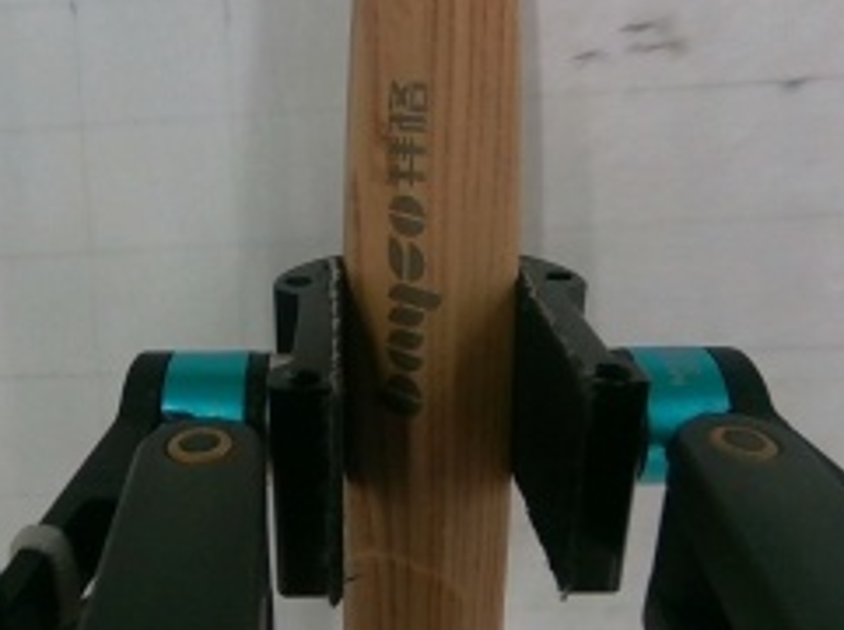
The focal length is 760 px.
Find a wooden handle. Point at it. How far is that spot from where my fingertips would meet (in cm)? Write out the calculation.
Where the fingertips would meet: at (403, 337), depth: about 11.2 cm
Wooden handle: at (432, 82), depth: about 8.4 cm
Ahead = object depth - fingertip depth = 8.4 - 11.2 = -2.8 cm
Right of the fingertips: about 0.1 cm
Down from the fingertips: about -3.0 cm
Straight-line distance = sqrt(ahead^2 + right^2 + down^2) = sqrt((-2.8)^2 + 0.1^2 + (-3.0)^2) = 4.1 cm
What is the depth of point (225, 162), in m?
0.118
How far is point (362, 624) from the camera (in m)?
0.086
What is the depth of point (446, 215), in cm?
8.5
